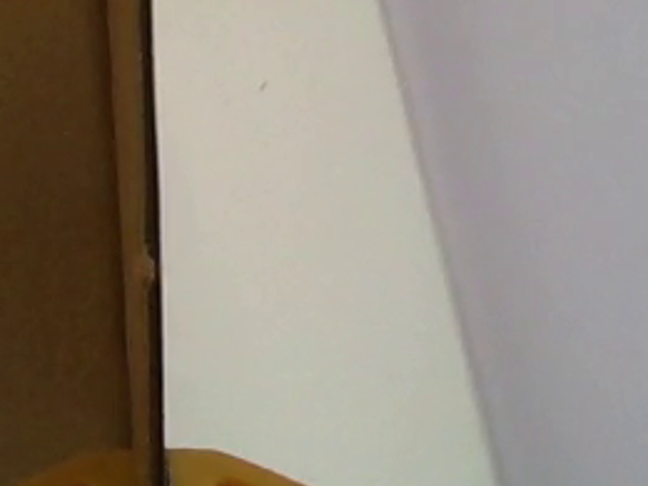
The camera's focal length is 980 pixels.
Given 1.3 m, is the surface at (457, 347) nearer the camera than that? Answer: yep
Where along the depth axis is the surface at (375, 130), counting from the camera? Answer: 0.454 m from the camera.
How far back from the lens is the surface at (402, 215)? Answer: The camera is 0.480 m from the surface at (402, 215).
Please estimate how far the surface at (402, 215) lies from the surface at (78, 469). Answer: Just about 0.399 m.
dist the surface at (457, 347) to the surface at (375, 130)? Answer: It comes to 0.149 m.
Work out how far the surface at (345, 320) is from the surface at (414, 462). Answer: About 0.104 m.
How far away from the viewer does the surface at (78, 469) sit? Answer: Close to 0.086 m.
